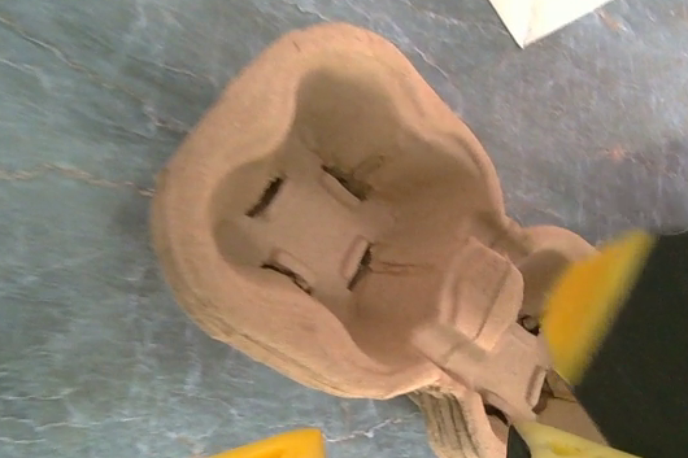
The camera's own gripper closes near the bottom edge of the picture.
**Question:** Say whether the arm needs to shift left or right to align with the pulp cup carrier.
**Answer:** left

**Question:** What is the depth gap between the gripper fingertips and the pulp cup carrier, along the approach direction only? (Unit: cm) Round it.
**Answer:** roughly 11 centimeters

